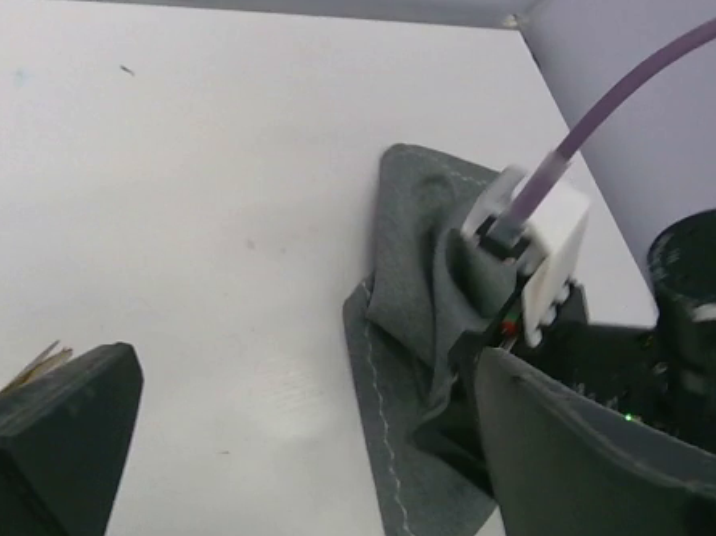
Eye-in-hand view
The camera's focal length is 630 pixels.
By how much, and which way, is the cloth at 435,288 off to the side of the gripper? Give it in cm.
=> Something like 10.9 cm right.
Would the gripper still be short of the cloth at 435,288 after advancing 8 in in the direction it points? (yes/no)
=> Yes.
